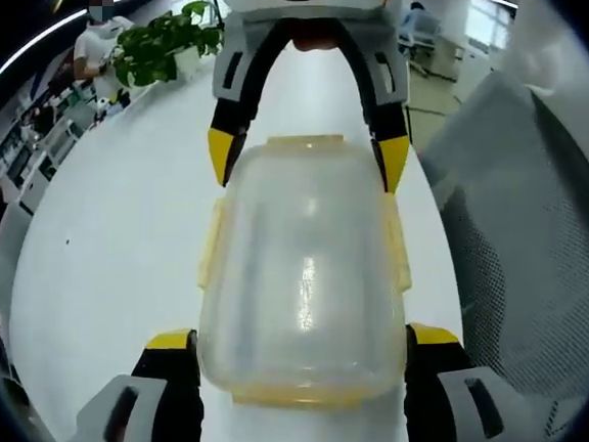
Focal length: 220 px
Looking at the spot at column 455, row 83 and the spot at column 236, row 159, the one further back is the spot at column 455, row 83.
Looking at the spot at column 242, row 75 and the spot at column 160, row 252, the one further back is the spot at column 160, row 252.
Looking at the spot at column 344, row 407 and the spot at column 311, row 145, the one further back is the spot at column 311, row 145.
Measured from the camera, the spot at column 196, row 273 is 8 in away.
The straight-line distance between the spot at column 344, row 407 and the spot at column 196, row 273 is 7 in.
Taking depth into account, the spot at column 236, row 159 and the spot at column 455, row 83 are 147 in apart.
As the crow flies, the spot at column 160, row 252 to the spot at column 242, row 75 is 8 in.
